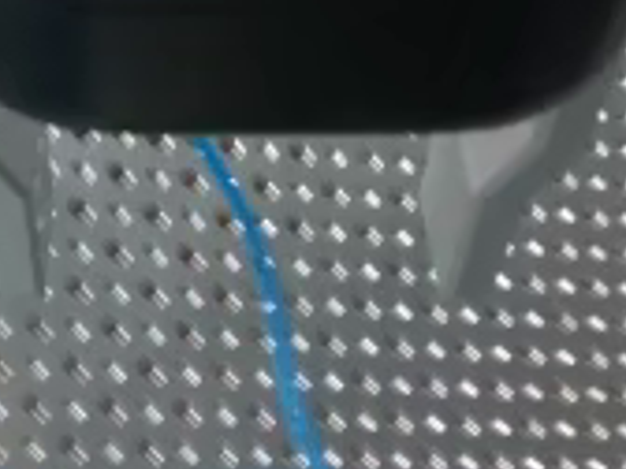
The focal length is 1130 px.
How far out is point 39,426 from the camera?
39.4 cm

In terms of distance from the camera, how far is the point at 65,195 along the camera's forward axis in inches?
15.85

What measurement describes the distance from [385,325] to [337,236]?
1.54 inches

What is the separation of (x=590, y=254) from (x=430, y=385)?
8.8cm

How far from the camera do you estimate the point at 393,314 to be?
0.447 m

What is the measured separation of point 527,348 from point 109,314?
0.560ft

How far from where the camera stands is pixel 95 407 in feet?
1.317

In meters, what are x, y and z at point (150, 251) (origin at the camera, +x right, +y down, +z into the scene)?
(-0.060, 0.006, 0.415)

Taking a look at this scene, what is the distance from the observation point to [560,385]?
47.3 centimetres

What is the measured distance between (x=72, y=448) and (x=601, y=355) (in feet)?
0.718

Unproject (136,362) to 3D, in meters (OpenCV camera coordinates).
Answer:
(-0.064, 0.047, 0.408)

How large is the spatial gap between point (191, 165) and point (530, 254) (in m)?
0.145

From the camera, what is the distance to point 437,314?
455mm

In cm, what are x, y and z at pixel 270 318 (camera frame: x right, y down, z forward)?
(-1.6, 3.2, 42.8)

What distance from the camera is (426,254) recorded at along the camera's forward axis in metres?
0.453

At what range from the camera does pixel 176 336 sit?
1.361 feet

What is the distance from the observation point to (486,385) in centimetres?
46.0
